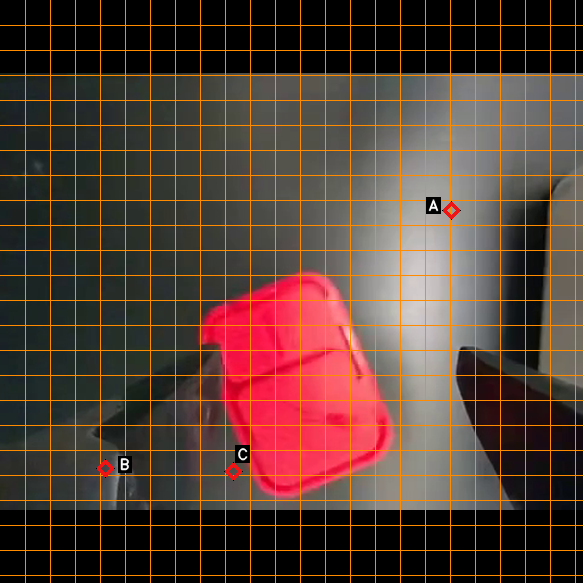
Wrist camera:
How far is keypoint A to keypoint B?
8.0 inches

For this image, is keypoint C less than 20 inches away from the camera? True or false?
true

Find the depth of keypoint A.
8.3 inches

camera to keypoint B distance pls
2.2 inches

